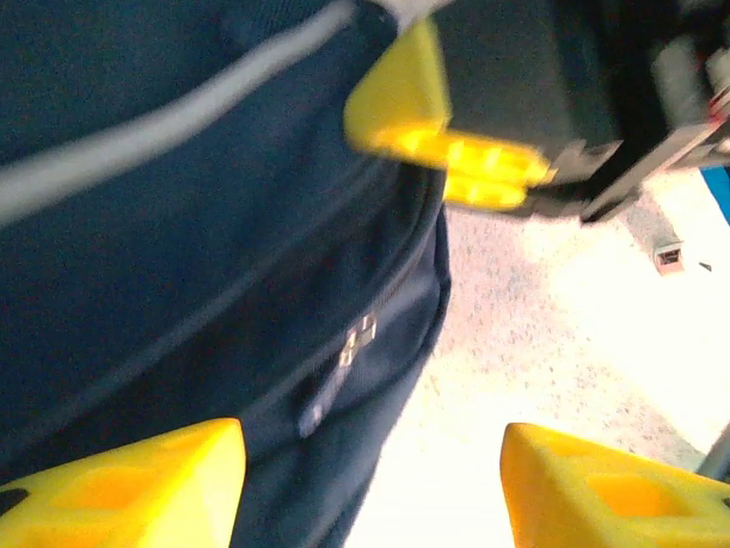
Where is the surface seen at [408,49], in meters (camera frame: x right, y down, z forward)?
(0.012, -0.064, 0.132)

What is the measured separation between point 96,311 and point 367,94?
0.11 m

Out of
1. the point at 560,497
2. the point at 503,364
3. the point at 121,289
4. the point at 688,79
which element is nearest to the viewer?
the point at 560,497

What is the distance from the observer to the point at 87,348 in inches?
5.83

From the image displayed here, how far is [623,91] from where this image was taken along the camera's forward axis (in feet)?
0.42

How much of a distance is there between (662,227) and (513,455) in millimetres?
463

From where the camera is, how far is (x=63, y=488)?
6.5cm

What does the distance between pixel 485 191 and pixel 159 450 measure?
130 millimetres

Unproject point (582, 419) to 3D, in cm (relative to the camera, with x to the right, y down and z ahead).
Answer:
(16.3, 10.9, 34.4)

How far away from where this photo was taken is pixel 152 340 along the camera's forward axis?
0.499 feet

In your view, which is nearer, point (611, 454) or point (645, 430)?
point (611, 454)

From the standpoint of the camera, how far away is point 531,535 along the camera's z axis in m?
0.08

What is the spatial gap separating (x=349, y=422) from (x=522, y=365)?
198 millimetres

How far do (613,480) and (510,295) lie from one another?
28.5 centimetres

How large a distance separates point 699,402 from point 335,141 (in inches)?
16.69

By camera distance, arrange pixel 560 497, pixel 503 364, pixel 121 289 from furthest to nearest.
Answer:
pixel 503 364 → pixel 121 289 → pixel 560 497

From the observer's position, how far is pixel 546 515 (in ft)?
0.23

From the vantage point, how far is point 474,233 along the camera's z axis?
34.5cm

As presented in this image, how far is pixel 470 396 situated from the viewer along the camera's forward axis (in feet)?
1.00

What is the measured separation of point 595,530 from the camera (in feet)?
0.19

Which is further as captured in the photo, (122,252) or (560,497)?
(122,252)

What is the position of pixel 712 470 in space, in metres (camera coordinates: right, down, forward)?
(0.300, 0.170, 0.395)

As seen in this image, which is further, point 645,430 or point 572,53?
point 645,430
